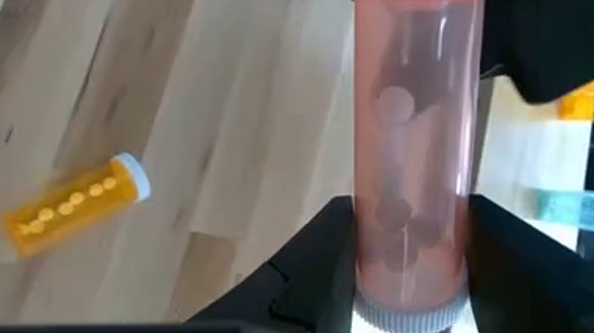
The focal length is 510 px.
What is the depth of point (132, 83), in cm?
28.1
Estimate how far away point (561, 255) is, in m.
0.077
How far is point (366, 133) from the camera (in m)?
0.100
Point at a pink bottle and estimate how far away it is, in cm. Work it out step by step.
Location: (415, 130)
Opposite edges: (354, 158), (471, 158)
Size in pixels = 471 - 354 = 117 px
Physical size ~ 2.3 cm
Depth = focal length * physical size / size in pixels = 510 * 2.3 / 117 = 10.0 cm
